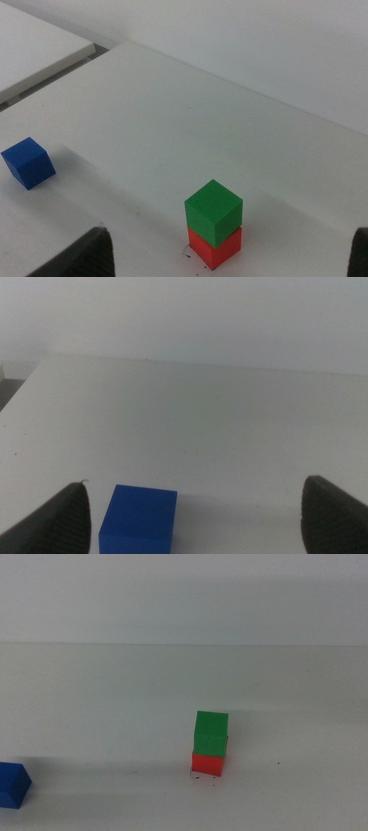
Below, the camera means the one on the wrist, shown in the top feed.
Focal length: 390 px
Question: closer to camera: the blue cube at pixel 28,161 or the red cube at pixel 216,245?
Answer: the red cube

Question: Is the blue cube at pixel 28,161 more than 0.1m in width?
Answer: no

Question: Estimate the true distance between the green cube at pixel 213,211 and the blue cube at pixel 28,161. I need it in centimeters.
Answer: 30.5cm

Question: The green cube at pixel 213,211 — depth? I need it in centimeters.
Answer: 44.0cm

